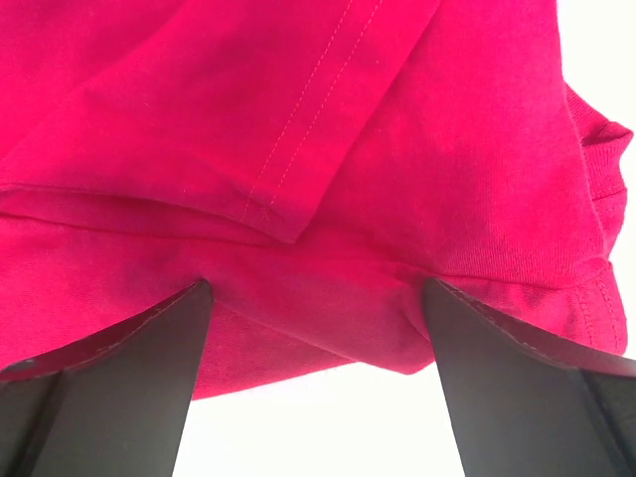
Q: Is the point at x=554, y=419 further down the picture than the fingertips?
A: Yes.
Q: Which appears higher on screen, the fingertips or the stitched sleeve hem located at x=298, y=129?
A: The stitched sleeve hem located at x=298, y=129 is higher in the shot.
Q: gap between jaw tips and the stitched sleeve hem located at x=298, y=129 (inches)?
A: I estimate 2.3 in.
